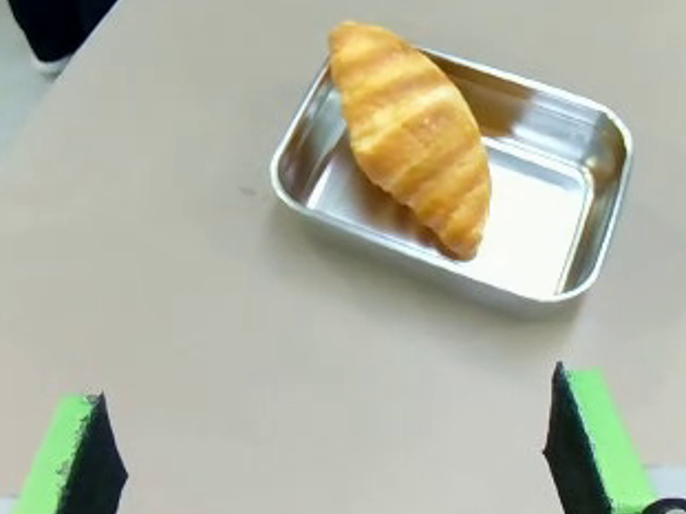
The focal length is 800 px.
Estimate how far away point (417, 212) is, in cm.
44.0
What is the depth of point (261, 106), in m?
0.521
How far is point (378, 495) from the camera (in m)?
0.394
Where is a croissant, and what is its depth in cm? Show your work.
Location: (413, 131)
Endpoints: (331, 50), (489, 208)
Span in pixels = sqrt((489 - 331)^2 + (208 - 50)^2) = 223 px
Physical span ≈ 12.5 cm
Distance = focal length * physical span / span in pixels = 800 * 12.5 / 223 = 44.8 cm
